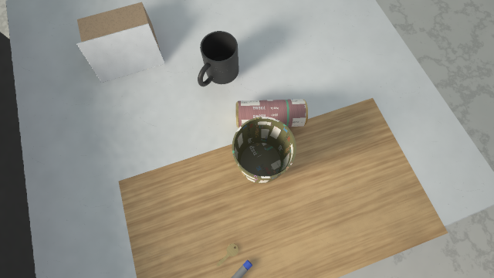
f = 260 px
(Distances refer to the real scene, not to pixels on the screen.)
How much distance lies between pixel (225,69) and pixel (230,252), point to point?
33.6 centimeters

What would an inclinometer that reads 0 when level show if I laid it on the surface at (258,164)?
0°

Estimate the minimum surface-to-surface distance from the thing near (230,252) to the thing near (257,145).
11.1 centimeters

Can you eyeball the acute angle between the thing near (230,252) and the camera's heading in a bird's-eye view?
37°

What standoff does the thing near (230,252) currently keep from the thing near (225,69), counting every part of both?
29.9 centimeters

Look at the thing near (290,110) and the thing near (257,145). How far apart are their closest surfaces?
1.8 centimeters

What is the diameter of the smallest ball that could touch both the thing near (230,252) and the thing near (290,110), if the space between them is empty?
20.8 centimeters

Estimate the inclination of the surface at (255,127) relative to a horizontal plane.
87°

